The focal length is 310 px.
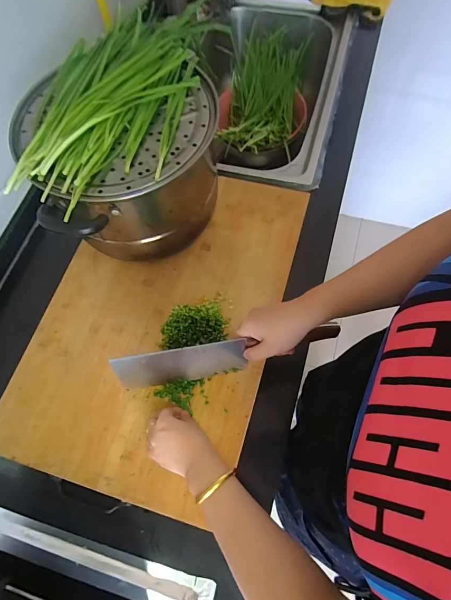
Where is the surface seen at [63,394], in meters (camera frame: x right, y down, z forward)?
(-0.259, 0.154, 0.476)

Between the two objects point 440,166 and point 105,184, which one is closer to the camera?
point 105,184

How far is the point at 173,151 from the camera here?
459 mm

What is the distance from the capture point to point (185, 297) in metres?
0.548

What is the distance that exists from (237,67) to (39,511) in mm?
1120

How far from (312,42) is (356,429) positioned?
3.528 ft

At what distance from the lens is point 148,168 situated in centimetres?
44.8

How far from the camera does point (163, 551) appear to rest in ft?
1.266

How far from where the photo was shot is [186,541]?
394 millimetres

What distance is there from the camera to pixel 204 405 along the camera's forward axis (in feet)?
1.511

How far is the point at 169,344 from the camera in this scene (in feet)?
1.633

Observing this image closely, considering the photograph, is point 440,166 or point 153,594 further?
point 440,166

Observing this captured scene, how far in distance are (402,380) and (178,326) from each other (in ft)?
1.176

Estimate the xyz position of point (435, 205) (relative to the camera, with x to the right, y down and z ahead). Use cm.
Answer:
(89.5, -38.2, 144.2)

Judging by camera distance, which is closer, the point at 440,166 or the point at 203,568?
the point at 203,568

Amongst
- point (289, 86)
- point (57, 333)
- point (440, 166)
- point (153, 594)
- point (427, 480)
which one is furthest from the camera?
point (440, 166)

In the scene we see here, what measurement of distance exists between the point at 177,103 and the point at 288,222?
0.254m

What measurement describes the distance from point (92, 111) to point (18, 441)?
47.8 cm

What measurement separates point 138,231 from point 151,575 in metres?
0.486

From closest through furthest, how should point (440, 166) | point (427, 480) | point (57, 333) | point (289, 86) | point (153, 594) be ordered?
point (427, 480)
point (153, 594)
point (57, 333)
point (289, 86)
point (440, 166)

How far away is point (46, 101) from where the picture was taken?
514 millimetres

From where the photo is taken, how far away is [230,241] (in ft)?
1.966

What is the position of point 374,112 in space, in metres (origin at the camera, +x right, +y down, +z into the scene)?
(0.501, -0.613, 1.200)
